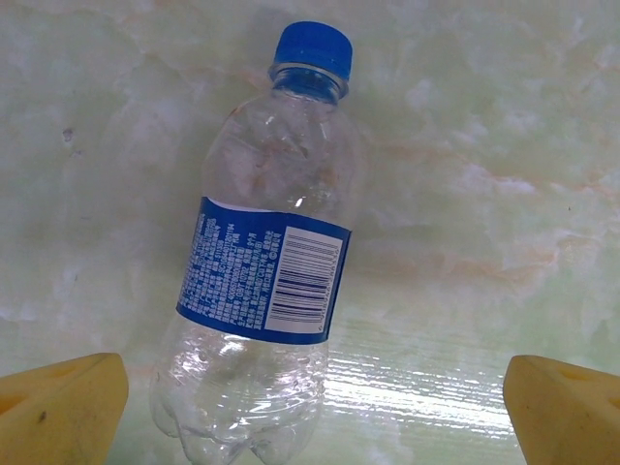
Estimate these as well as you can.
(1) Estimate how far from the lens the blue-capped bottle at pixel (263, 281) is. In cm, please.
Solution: 12.0cm
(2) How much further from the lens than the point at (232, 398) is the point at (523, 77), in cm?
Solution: 5.3cm
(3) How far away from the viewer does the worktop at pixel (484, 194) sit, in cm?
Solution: 18.0cm
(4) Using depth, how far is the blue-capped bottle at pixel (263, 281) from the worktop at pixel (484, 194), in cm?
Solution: 11.9cm
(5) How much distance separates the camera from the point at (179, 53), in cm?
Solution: 17.1cm
